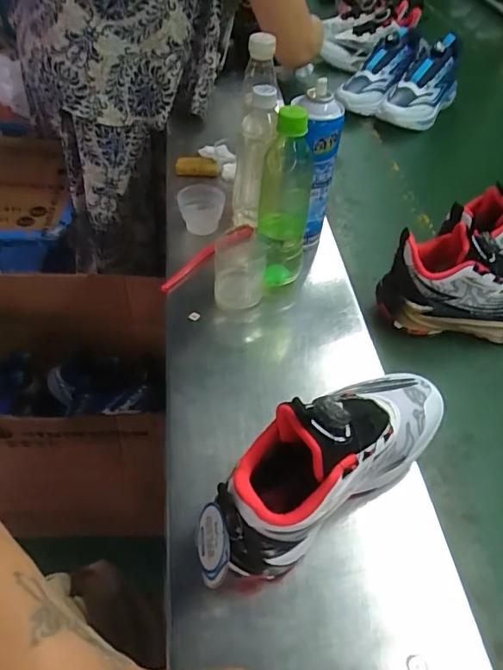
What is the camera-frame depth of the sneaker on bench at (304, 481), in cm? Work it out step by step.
Opposite edges: (201, 576), (433, 384)
Actual size across the view: about 24.5 cm
Apparent size = sqrt((433 - 201)^2 + (576 - 384)^2) = 301 px
Focal length: about 500 px
Depth = focal length * actual size / apparent size = 500 * 24.5 / 301 = 40.7 cm
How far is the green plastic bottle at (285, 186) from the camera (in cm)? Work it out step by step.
Opposite edges: (296, 105), (275, 288)
Actual size across the view: about 21.3 cm
Apparent size = sqrt((296 - 275)^2 + (288 - 105)^2) = 184 px
Depth = focal length * actual size / apparent size = 500 * 21.3 / 184 = 57.9 cm
